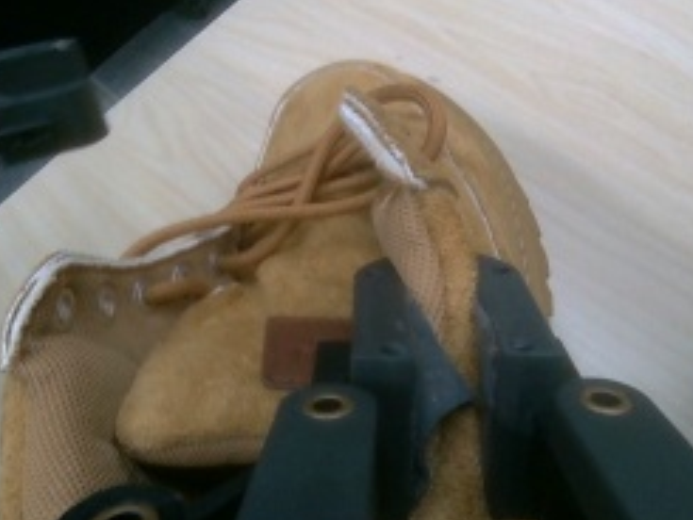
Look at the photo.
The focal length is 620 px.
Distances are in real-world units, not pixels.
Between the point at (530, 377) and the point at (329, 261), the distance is 0.09 m.
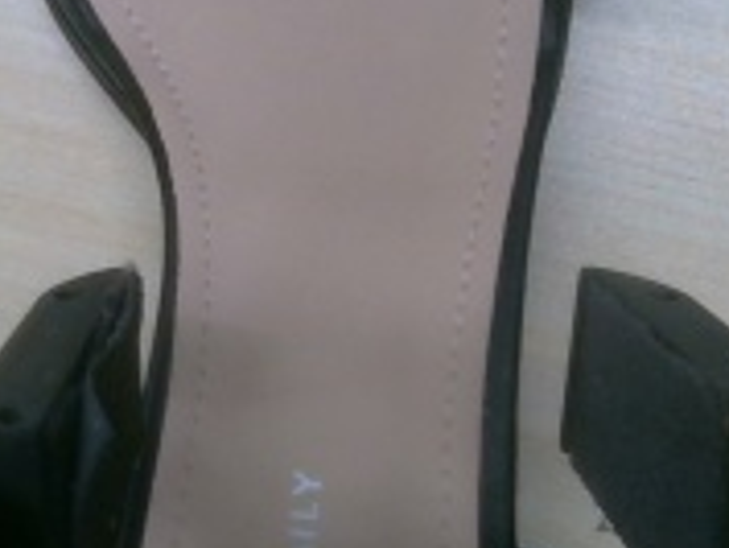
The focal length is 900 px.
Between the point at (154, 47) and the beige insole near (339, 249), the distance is 0.04 m.
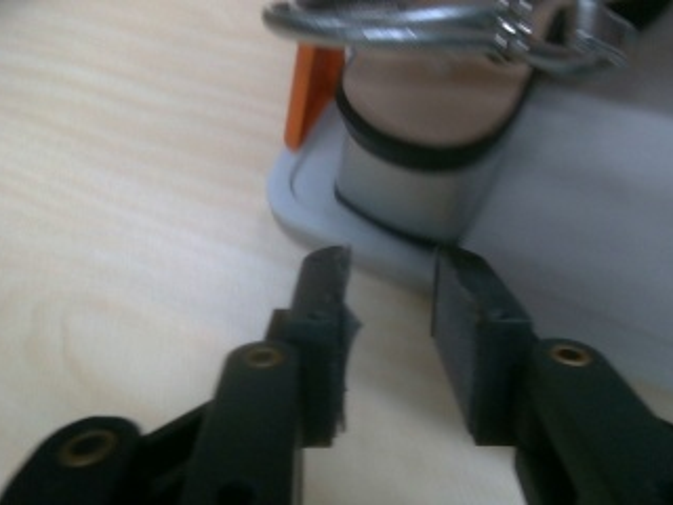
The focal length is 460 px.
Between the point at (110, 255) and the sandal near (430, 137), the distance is 0.13 m.
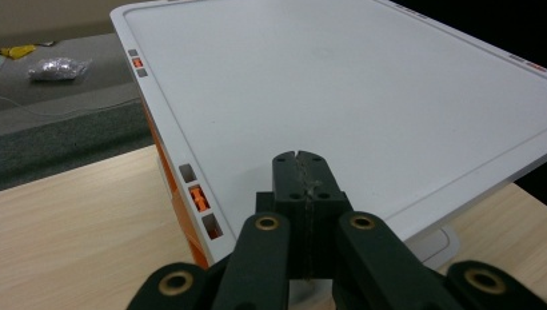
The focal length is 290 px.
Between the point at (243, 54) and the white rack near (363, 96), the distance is 0.08 m.
